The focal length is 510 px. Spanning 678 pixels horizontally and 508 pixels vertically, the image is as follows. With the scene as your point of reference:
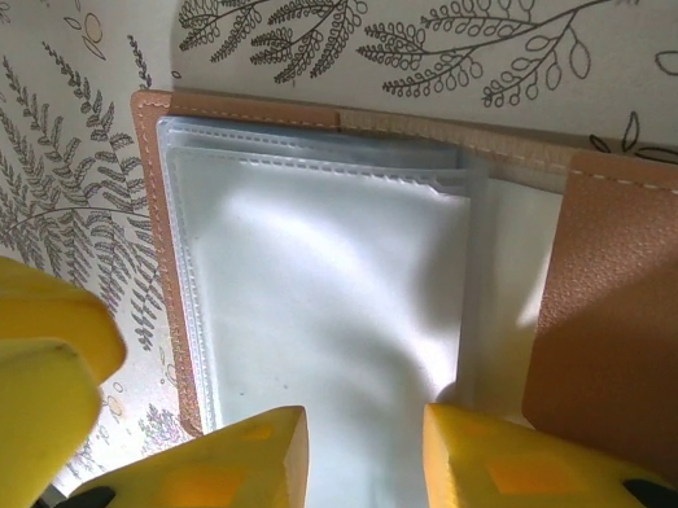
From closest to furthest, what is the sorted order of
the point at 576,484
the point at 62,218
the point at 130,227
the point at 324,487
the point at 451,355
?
1. the point at 576,484
2. the point at 451,355
3. the point at 324,487
4. the point at 130,227
5. the point at 62,218

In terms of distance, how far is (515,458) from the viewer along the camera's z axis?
0.232ft

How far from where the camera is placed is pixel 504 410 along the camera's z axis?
88 millimetres

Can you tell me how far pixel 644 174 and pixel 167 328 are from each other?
0.458ft

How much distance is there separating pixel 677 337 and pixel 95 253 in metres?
0.168

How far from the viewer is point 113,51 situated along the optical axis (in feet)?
0.427

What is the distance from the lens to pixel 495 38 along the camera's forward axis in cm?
7.4

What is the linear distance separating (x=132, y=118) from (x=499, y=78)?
10.0 centimetres

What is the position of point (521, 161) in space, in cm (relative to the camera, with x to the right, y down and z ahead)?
(2.8, -1.4, 7.5)

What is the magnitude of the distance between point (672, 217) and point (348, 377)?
0.070 metres

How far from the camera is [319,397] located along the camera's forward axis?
113 millimetres

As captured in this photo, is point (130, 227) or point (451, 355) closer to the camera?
point (451, 355)

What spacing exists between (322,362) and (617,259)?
2.58 inches

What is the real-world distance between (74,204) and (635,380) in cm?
16.8

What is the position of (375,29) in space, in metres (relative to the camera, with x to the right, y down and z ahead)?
(0.006, -0.038, 0.085)

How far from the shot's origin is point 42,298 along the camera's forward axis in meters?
0.096

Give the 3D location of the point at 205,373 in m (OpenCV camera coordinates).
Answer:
(-0.037, 0.033, 0.142)

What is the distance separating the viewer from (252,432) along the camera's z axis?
8.1 cm

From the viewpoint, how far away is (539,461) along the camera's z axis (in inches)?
2.76

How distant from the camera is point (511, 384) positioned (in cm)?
8.6

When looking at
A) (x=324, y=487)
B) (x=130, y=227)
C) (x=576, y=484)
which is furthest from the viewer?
(x=130, y=227)

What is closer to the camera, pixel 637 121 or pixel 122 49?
pixel 637 121

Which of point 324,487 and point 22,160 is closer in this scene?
point 324,487
